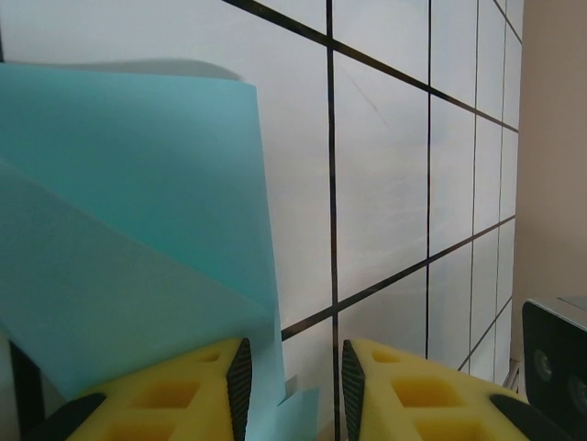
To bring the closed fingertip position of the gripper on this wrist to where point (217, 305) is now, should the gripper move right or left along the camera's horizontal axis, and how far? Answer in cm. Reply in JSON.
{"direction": "left", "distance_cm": 2.1}

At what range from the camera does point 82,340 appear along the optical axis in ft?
0.23

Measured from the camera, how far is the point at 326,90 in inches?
5.22

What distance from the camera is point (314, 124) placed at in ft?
0.42

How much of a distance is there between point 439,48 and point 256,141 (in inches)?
6.81

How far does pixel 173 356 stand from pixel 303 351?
56 millimetres

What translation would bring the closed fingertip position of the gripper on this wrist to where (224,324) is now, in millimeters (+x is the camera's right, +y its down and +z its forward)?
(-20, -7, 4)

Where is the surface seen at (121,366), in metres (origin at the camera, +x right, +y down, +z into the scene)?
(-0.037, 0.031, 0.077)

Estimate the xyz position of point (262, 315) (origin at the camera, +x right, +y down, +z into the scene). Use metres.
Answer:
(-0.009, 0.028, 0.110)

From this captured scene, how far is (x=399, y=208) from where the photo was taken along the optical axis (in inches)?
7.32

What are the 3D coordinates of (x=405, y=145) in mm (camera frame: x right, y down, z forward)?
(59, -40, 188)

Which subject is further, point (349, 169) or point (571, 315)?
point (349, 169)

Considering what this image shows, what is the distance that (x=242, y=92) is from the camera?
10.0 cm

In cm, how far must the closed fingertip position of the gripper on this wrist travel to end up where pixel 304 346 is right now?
3.8

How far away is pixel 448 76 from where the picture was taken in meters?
0.23

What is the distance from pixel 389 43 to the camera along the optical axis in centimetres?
16.9

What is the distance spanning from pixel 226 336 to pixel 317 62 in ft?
0.32

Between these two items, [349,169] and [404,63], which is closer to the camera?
[349,169]

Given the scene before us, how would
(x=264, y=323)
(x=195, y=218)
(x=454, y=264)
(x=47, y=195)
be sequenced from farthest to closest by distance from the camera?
(x=454, y=264) > (x=264, y=323) > (x=195, y=218) > (x=47, y=195)

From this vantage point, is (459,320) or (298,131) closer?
(298,131)

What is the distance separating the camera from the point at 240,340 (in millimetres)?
87

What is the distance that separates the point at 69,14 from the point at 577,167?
0.54 m

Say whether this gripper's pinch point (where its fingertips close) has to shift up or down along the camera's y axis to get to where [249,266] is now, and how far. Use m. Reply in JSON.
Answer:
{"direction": "up", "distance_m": 0.021}

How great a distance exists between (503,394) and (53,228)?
8.7cm

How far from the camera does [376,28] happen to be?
159 millimetres

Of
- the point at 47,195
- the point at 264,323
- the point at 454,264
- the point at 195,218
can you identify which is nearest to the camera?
the point at 47,195

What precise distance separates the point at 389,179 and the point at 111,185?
0.13 metres
